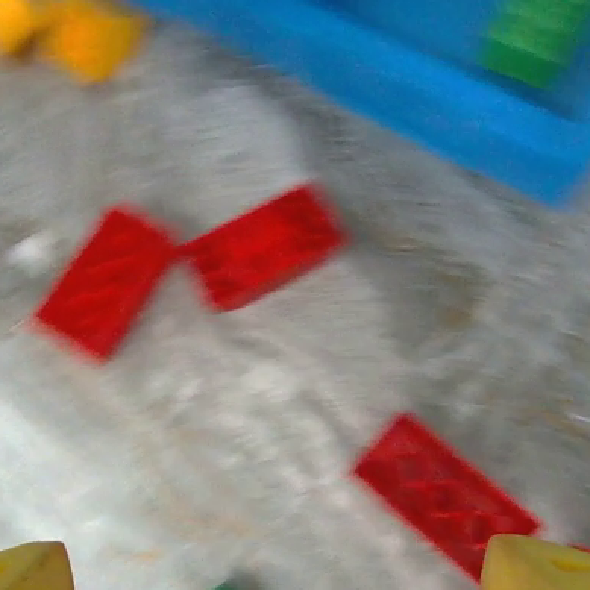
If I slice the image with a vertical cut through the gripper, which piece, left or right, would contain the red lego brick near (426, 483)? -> Right.
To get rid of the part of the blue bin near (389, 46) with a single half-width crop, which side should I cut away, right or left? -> Right.
